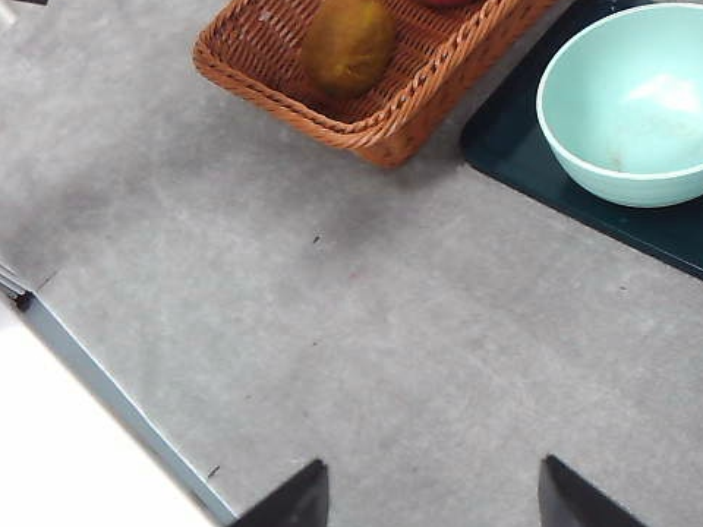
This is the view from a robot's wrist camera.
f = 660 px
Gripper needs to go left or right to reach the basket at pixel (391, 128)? Left
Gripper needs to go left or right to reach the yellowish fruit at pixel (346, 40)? Left
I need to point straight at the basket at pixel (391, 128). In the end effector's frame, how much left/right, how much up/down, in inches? 0.9 in left / 1.5 in up
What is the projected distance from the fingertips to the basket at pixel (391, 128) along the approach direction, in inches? Roughly 11.4 in
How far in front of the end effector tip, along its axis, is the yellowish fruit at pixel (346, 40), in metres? Roughly 0.370 m
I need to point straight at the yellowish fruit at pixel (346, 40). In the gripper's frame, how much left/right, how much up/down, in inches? 2.2 in left / 3.4 in up
